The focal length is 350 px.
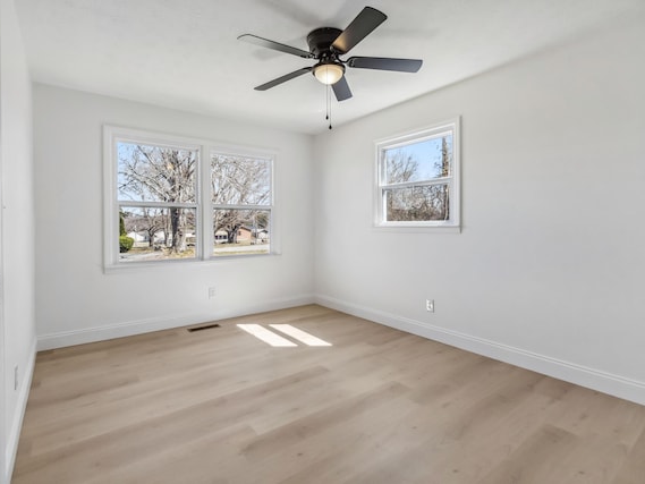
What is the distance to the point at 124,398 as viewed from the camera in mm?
2530

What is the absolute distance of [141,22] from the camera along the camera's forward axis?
7.89 ft

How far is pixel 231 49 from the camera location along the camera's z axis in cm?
275

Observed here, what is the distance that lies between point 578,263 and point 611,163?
75cm

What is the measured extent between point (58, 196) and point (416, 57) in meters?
3.56

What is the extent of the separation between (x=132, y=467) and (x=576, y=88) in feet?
12.4

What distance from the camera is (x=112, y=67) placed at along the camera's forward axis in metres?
3.08

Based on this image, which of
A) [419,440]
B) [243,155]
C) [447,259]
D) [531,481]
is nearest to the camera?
[531,481]

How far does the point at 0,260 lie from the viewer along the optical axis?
158 cm

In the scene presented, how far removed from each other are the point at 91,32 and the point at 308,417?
3.05m

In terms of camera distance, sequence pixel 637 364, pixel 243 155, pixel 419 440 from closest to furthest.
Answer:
pixel 419 440 → pixel 637 364 → pixel 243 155

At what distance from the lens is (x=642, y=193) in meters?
2.36

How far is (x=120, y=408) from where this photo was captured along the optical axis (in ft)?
7.84

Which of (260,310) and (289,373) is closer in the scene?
(289,373)

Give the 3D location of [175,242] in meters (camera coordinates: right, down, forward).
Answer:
(-1.75, 0.00, 4.26)

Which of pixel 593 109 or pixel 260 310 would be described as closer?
pixel 593 109

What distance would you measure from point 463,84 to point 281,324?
3.25 meters

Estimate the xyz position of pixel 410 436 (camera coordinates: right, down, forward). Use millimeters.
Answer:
(515, 1130, 2049)

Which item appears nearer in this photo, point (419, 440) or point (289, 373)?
point (419, 440)

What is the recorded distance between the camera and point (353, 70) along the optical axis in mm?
3117

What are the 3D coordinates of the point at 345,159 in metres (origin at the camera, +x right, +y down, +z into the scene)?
(0.31, -1.12, 4.81)

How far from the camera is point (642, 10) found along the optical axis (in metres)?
2.26

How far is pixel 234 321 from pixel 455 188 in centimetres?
301
